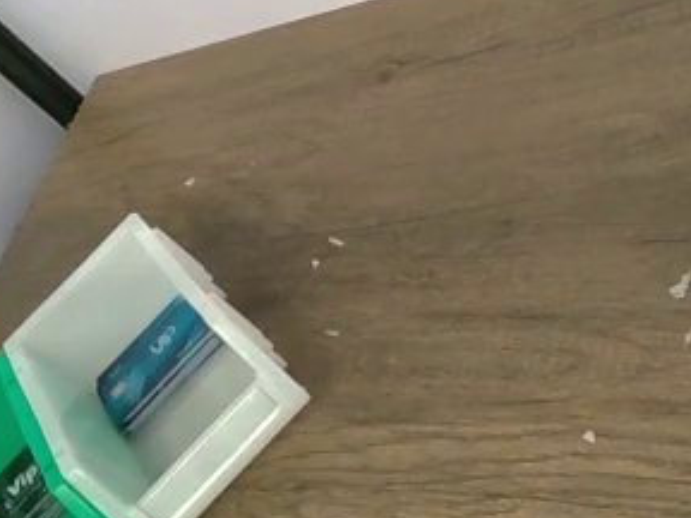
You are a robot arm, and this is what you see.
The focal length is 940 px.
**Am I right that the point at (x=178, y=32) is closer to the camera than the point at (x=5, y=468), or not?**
No.

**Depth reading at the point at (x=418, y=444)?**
The camera is 19.2in from the point at (x=418, y=444).

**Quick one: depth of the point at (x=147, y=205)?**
That's 30.0in.

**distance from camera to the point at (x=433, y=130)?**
About 24.3in.

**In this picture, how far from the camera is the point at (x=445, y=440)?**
The camera is 18.9in from the point at (x=445, y=440).

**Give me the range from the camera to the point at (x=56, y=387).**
It's roughly 23.1in from the lens.

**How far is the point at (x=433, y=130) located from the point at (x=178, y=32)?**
~13.4in

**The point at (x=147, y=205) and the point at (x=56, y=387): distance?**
I get 8.4in.

